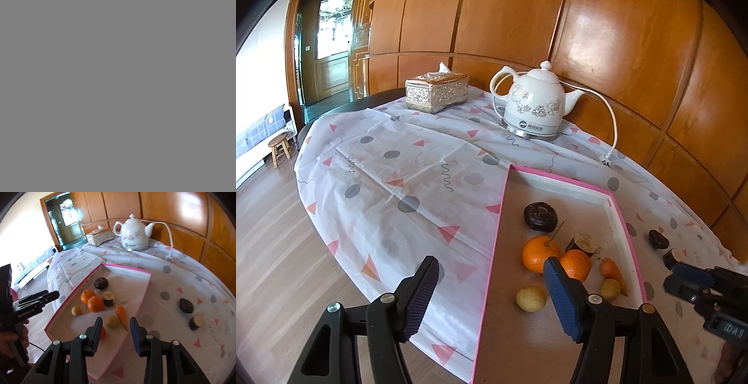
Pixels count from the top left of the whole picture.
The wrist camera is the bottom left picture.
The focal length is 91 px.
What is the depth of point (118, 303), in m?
0.234
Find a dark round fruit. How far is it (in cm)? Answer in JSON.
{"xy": [101, 283], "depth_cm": 25.6}
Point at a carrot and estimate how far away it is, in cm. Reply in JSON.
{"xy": [122, 314], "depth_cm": 19.3}
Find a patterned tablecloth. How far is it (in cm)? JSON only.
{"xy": [169, 283], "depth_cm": 25.2}
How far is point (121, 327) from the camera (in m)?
0.191
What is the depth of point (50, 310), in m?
0.941
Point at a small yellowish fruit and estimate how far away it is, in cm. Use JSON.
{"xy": [112, 321], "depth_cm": 18.2}
